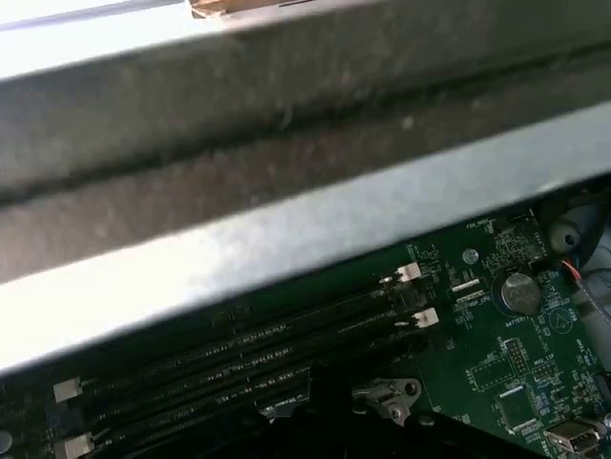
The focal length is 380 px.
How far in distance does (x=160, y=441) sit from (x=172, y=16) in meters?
0.222

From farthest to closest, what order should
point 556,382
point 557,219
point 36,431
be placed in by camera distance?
1. point 557,219
2. point 556,382
3. point 36,431

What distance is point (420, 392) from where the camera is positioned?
0.169m

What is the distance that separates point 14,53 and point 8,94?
244 mm

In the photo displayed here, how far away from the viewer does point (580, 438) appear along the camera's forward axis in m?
0.162

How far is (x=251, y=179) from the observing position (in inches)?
1.04

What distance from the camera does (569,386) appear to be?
0.586 feet

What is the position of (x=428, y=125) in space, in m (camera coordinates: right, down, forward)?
(0.009, -0.008, 0.029)

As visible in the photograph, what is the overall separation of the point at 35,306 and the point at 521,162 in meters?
0.036

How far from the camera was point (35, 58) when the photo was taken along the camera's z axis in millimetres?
204

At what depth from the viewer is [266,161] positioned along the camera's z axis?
27mm

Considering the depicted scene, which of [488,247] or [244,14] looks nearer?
[488,247]

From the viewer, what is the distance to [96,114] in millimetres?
25

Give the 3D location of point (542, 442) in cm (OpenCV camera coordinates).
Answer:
(10.9, 9.5, 17.1)

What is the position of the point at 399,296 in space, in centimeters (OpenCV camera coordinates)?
(4.3, 2.9, 17.4)

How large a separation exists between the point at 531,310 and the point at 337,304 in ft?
0.305

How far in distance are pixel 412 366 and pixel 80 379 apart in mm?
140

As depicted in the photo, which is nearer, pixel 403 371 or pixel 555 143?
pixel 555 143

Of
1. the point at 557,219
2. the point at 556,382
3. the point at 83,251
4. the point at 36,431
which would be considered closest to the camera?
the point at 83,251

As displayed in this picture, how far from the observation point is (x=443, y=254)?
18.6cm

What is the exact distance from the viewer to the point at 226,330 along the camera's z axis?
16.5 centimetres

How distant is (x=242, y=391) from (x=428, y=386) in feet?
0.273
